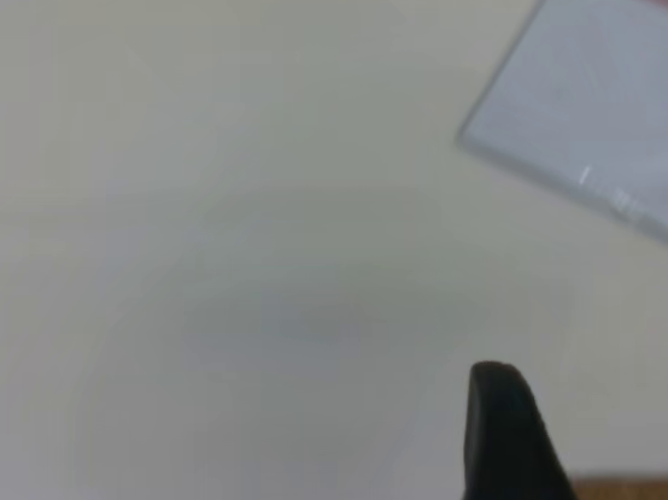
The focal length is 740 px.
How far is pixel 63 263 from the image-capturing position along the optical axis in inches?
20.41

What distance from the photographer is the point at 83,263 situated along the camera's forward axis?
1.701 feet

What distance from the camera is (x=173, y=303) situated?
19.85 inches

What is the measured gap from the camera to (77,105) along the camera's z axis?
58.8 cm

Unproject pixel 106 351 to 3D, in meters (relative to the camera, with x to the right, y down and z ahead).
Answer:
(-0.148, 0.066, 0.486)

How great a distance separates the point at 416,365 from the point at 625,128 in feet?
0.856

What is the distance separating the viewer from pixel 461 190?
553mm

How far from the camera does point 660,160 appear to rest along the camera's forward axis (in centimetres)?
56.1

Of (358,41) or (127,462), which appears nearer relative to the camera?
(127,462)

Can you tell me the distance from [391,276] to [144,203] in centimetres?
18.9

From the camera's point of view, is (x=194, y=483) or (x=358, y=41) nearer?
(x=194, y=483)

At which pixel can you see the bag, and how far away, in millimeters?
[627, 104], 585 millimeters

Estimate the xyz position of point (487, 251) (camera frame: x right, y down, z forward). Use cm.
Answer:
(11.0, 0.1, 52.8)

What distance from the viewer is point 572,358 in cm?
48.8

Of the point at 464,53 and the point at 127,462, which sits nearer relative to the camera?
the point at 127,462

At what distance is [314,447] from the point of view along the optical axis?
455 millimetres

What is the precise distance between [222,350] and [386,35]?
31.0cm

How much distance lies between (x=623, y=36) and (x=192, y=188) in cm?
37.6
